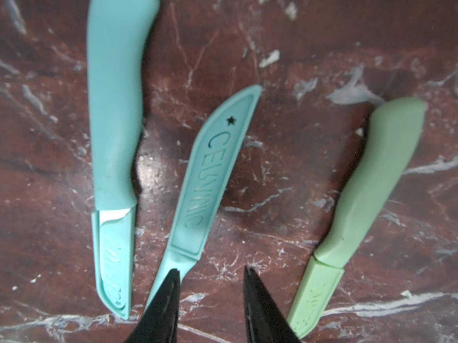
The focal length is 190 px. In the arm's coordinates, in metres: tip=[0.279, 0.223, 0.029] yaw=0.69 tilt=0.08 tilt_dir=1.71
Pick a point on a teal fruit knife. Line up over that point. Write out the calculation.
Teal fruit knife: pixel (397, 119)
Going straight down, the gripper lands at: (211, 247)
Gap right in the picture ≈ 0.072 m
Gap up in the picture ≈ 0.072 m
Picture right, in the arm's axes = (cos(yaw), sin(yaw)) = (cos(0.69), sin(0.69)) = (0.771, 0.637)
Picture up, in the arm's axes = (-sin(yaw), cos(yaw)) = (-0.637, 0.771)
Move = gap right * picture right + gap up * picture up = 0.072 * (0.771, 0.637) + 0.072 * (-0.637, 0.771) = (0.010, 0.101) m
Target = tip + move = (0.279, 0.223) + (0.010, 0.101) = (0.289, 0.324) m
Length of the move = sqrt(0.010^2 + 0.101^2) = 0.101 m
Lined up before moving (within 0.02 m)? 0.101 >= 0.02, so no
